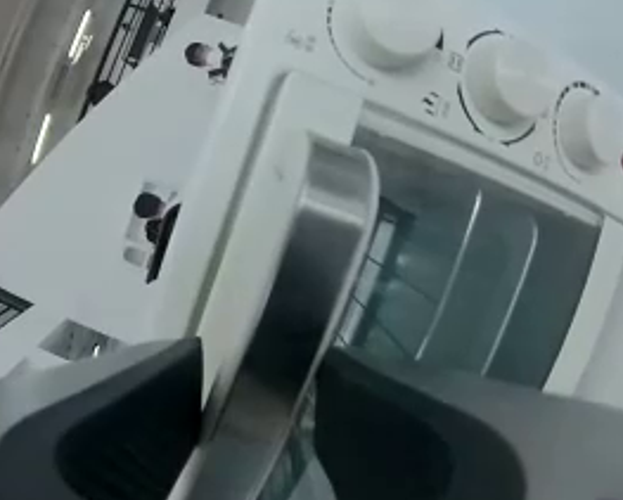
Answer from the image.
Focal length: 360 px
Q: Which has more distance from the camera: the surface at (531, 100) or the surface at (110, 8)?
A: surface at (110, 8)
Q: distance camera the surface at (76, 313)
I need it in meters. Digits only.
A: 3.86
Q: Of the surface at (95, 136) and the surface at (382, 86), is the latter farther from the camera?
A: no
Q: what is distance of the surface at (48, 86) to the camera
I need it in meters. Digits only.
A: 6.10
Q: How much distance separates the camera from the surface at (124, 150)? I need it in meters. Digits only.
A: 3.53
